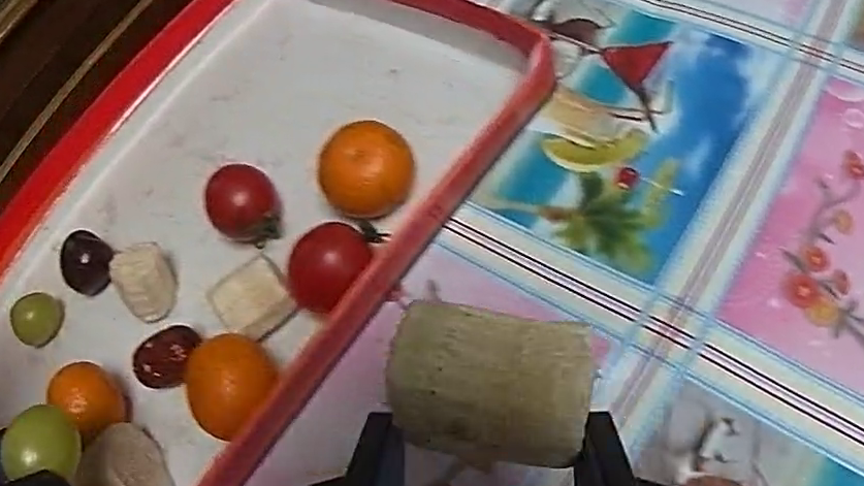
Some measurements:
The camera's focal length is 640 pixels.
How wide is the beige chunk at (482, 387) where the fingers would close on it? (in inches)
1.5
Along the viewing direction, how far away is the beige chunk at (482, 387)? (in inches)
4.4
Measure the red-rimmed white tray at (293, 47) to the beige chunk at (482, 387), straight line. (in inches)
9.9
